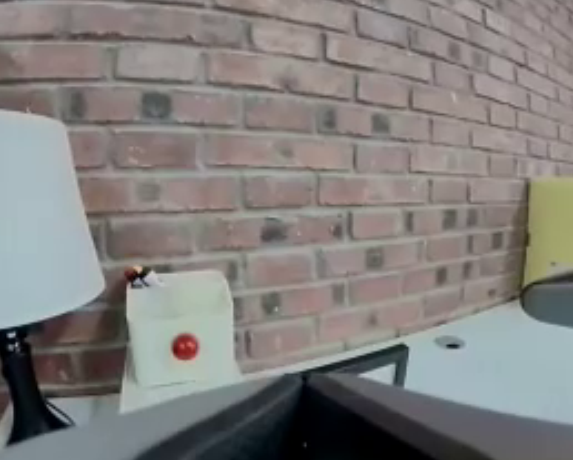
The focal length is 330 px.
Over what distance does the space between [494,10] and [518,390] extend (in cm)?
82.6

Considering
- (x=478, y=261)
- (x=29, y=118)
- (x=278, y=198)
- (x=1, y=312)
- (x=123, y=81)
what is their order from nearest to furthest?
(x=1, y=312) < (x=29, y=118) < (x=123, y=81) < (x=278, y=198) < (x=478, y=261)

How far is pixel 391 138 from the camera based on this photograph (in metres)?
0.565

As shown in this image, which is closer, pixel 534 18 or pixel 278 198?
pixel 278 198

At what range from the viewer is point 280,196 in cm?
50.1

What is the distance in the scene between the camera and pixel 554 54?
759 millimetres

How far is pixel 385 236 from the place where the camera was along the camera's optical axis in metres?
0.585

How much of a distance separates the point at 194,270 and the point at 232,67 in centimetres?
29.3

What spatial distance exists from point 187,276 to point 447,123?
1.834ft

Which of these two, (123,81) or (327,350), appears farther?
(327,350)

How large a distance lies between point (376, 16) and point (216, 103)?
0.336 metres

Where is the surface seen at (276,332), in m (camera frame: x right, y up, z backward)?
(-0.017, -0.165, -0.528)

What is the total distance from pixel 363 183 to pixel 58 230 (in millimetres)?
444

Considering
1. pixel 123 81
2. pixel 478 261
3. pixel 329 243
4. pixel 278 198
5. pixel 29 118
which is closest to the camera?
pixel 29 118

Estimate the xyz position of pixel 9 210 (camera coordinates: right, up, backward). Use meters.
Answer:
(-0.219, 0.014, -0.225)

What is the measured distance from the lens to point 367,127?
542mm

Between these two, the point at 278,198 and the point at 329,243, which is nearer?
the point at 278,198

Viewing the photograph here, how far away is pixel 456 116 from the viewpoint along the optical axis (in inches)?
24.35

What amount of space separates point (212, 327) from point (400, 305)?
1.308ft

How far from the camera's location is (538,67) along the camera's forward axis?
0.728 metres

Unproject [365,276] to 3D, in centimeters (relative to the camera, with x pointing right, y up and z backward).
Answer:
(13.9, -8.3, -58.0)

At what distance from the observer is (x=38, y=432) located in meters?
0.294

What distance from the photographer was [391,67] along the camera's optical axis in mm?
545
